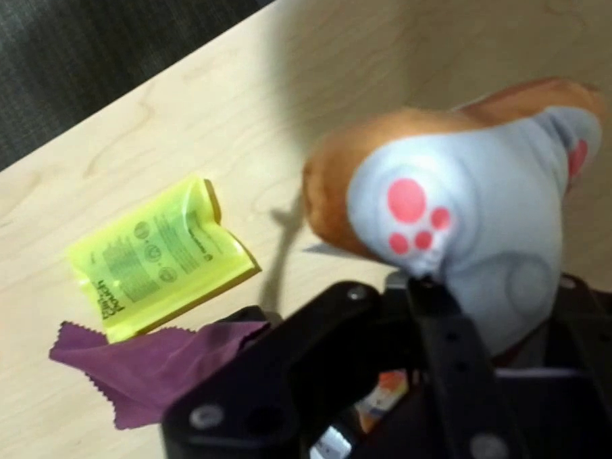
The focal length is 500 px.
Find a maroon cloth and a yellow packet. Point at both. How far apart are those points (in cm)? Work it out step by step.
Maroon cloth: at (150, 378), depth ≈ 23.5 cm
Yellow packet: at (165, 257), depth ≈ 26.4 cm
Gap in the image plane ≈ 5.5 cm
Depth gap = 26.4 - 23.5 = 2.9 cm
Total distance = √(gap in the image plane² + depth gap²) = √(5.5² + 2.9²) = 6.2 cm
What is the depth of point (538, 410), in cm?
8.8
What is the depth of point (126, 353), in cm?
25.5
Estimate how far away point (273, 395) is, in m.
0.089
